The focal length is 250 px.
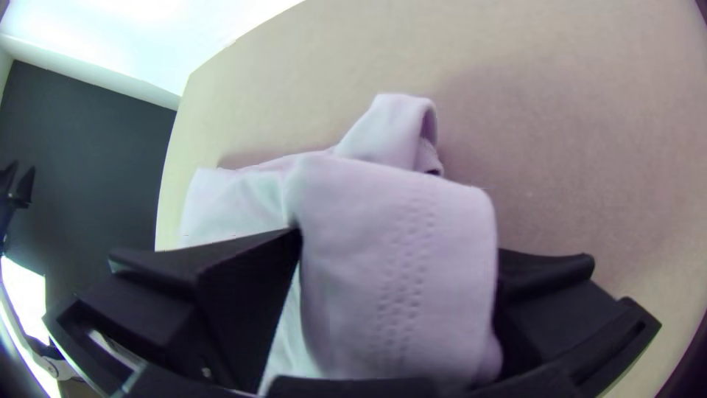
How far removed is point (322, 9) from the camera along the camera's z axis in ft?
0.664

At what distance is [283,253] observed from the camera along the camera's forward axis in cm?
7.4

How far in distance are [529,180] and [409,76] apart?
84 mm

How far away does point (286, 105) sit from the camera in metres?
0.199

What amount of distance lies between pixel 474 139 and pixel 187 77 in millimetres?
713

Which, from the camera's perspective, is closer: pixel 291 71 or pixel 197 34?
pixel 291 71

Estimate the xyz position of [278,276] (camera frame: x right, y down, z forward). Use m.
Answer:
(-0.023, 0.034, 0.071)

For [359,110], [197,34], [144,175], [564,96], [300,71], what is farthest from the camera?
[144,175]

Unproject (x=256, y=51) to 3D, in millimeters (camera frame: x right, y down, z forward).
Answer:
(-116, -142, 269)

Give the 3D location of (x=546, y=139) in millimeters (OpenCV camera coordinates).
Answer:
(83, -12, 84)

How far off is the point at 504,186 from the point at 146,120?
4.813ft

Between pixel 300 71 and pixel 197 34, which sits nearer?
pixel 300 71

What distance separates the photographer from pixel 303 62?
198 millimetres

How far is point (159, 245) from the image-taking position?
45.9 centimetres

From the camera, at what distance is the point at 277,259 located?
0.230ft

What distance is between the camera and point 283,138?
0.192 m

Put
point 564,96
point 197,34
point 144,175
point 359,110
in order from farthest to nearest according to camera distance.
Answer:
point 144,175 > point 197,34 > point 359,110 > point 564,96

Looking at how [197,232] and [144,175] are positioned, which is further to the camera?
[144,175]

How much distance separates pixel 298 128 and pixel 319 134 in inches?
0.95

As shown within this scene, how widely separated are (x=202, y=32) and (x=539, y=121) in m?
0.470

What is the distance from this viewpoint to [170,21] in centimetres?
29.1

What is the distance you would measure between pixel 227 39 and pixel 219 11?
0.263ft

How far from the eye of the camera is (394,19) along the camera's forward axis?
14.7cm
